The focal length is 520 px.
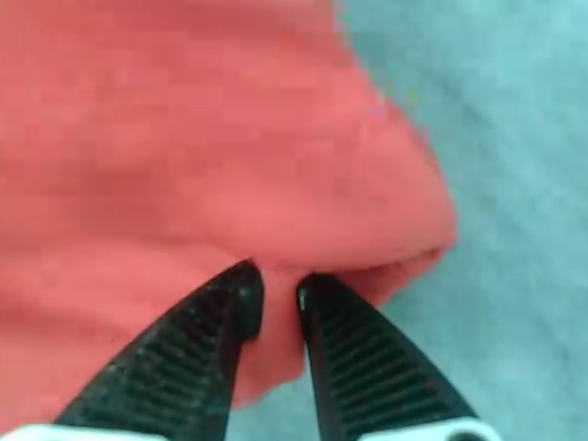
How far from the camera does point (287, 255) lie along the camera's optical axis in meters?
0.122

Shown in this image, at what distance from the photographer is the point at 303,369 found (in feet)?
0.447

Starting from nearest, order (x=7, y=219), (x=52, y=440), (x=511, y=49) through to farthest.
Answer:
(x=52, y=440), (x=511, y=49), (x=7, y=219)

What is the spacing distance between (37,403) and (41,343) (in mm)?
19

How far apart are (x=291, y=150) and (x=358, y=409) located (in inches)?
2.14

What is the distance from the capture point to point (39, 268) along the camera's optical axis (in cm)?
13.0

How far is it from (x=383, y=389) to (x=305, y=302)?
0.106 ft

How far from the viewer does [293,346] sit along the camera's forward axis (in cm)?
13.2

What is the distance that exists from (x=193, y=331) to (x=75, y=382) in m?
0.058

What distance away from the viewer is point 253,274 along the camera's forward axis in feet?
0.400

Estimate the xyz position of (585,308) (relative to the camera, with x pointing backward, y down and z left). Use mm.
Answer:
(-128, 22, -73)

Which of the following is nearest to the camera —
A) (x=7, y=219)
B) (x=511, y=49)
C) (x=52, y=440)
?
(x=52, y=440)

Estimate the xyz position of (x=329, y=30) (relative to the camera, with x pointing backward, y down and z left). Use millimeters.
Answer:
(-105, -39, -7)

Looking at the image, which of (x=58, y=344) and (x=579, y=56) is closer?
(x=579, y=56)

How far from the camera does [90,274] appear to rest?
5.12 inches

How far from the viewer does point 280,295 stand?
0.413ft

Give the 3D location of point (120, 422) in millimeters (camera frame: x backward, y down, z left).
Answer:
(-81, 31, 27)

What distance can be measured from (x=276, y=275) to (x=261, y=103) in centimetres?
4.1

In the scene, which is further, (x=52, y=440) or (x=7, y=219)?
(x=7, y=219)

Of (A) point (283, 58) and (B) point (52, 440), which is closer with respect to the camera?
(B) point (52, 440)

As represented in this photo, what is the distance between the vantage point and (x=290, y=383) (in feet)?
0.462

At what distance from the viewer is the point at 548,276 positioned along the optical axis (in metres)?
0.125

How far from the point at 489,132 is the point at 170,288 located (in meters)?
0.084
